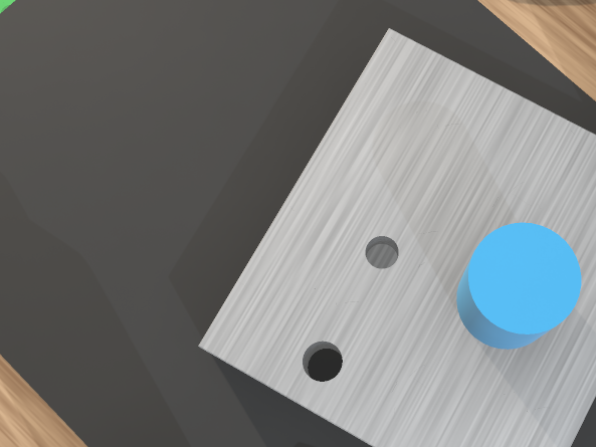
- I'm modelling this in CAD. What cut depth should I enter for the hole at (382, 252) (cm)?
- Approx. 1.6cm.
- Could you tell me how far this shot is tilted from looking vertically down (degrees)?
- Approx. 14 degrees.
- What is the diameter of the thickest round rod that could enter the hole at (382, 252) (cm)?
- Approx. 1.4cm.
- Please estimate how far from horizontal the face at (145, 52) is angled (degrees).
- Approx. 0 degrees.
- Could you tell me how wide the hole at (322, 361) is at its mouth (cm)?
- Approx. 1.6cm.
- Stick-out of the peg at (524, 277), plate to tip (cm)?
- Approx. 5.4cm.
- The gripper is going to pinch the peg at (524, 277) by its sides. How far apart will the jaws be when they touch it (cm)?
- Approx. 4.1cm.
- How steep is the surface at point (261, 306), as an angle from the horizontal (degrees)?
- Approx. 0 degrees.
